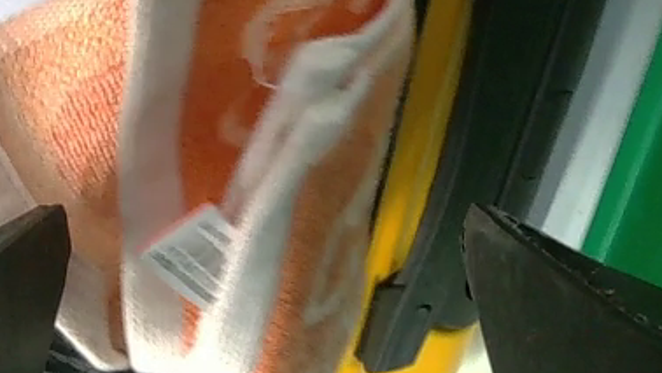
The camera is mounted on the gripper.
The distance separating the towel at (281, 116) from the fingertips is 3.5 cm.
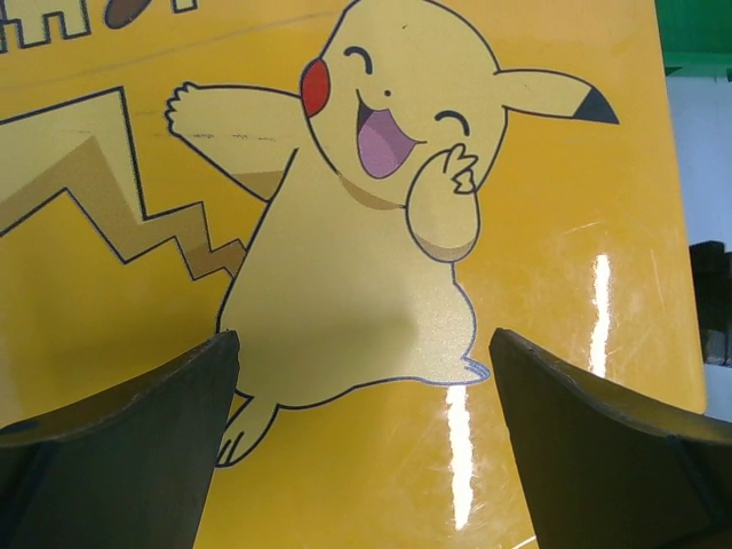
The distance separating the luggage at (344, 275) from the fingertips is 2.9 cm.
